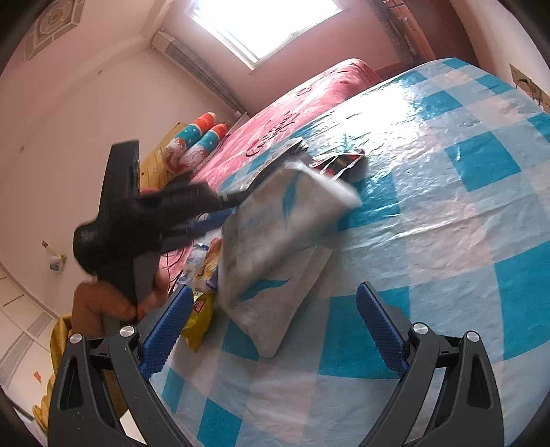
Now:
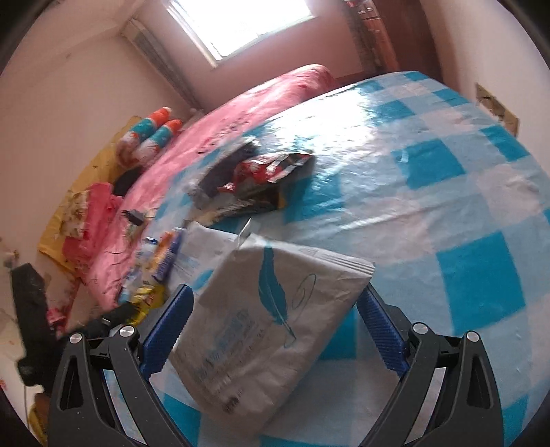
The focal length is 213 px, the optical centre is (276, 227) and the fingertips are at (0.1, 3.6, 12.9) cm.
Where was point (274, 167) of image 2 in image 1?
[325, 170]
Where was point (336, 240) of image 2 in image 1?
[393, 250]
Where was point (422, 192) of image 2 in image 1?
[480, 194]
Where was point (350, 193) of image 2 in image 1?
[405, 196]
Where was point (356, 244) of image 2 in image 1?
[414, 254]
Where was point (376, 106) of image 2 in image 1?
[422, 98]
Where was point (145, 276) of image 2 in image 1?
[197, 283]
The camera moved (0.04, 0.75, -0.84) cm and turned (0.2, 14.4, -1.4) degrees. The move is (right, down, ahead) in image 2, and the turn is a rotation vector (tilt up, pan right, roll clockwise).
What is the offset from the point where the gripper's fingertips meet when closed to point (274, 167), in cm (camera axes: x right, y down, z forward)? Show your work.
In image 1: (325, 170)
Lens distortion: small
Without the rotation = (325, 170) rotated by (-0.2, -14.4, 1.4) degrees = (272, 173)
Shift in y = 173 - 167 = 6 px, too small to triangulate
Depth by eye ≈ 20.2 cm
Right of the camera = (x - centre x) × depth / focal length = (274 - 276) × 20.2 / 213 = -0.2 cm
Down from the camera = (y - centre y) × depth / focal length = (167 - 227) × 20.2 / 213 = -5.7 cm
Offset = (right, down, depth) - fingertips = (-0.2, -5.7, 20.2) - (0.1, 3.6, 12.9) = (-0.3, -9.3, 7.3) cm
If I closed now, would that point be between the fingertips? no
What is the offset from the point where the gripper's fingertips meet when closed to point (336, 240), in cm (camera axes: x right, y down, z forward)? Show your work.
In image 1: (393, 250)
Lens distortion: too large to triangulate
Depth by eye ≈ 15.2 cm
Right of the camera = (x - centre x) × depth / focal length = (336 - 276) × 15.2 / 213 = 4.3 cm
Down from the camera = (y - centre y) × depth / focal length = (240 - 227) × 15.2 / 213 = 0.9 cm
Offset = (right, down, depth) - fingertips = (4.3, 0.9, 15.2) - (0.1, 3.6, 12.9) = (4.2, -2.7, 2.3) cm
If I closed now, would that point be between the fingertips? no
